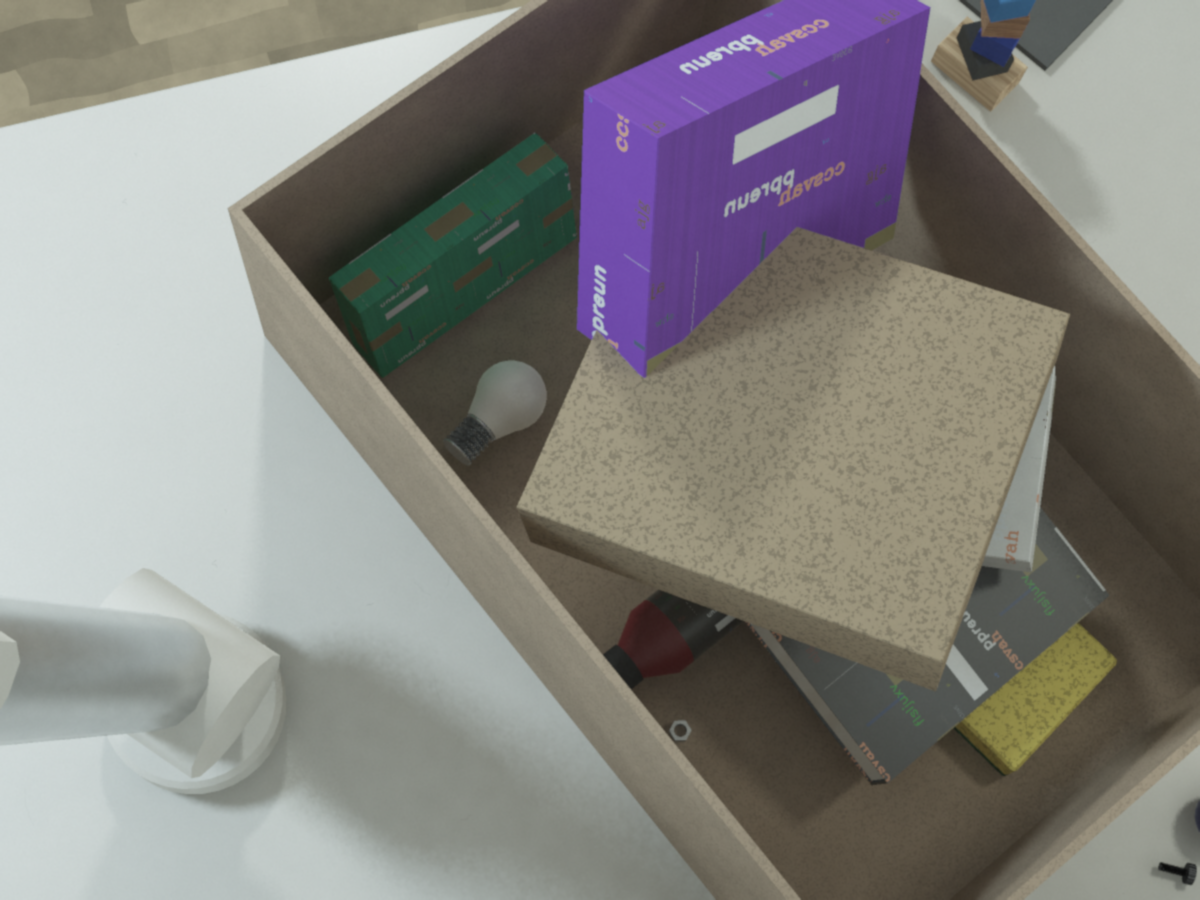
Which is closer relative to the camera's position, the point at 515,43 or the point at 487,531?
the point at 487,531

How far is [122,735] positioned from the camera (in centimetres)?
126.8

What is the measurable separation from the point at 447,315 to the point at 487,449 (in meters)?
0.097

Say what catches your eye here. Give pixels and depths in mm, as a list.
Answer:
- box (740, 160): 1116 mm

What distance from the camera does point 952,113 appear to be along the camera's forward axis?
123.2 centimetres

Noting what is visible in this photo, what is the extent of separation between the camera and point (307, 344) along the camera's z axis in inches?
49.33

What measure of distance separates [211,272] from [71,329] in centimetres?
10.5

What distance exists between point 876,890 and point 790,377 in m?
0.369

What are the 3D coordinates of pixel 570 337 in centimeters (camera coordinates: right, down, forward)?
(-2.1, -8.0, 140.1)

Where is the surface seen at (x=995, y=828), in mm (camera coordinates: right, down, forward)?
(264, 252, 1317)

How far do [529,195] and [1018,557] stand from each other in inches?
15.90

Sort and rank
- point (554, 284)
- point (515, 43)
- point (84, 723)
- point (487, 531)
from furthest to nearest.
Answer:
point (554, 284) → point (515, 43) → point (487, 531) → point (84, 723)

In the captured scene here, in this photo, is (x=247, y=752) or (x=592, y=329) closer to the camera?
(x=592, y=329)

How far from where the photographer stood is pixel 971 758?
1330 millimetres

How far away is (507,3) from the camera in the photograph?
241.9 cm

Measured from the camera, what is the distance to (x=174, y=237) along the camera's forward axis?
1.407m

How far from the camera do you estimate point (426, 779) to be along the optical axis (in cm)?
130.7

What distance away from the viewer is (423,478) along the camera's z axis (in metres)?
1.206
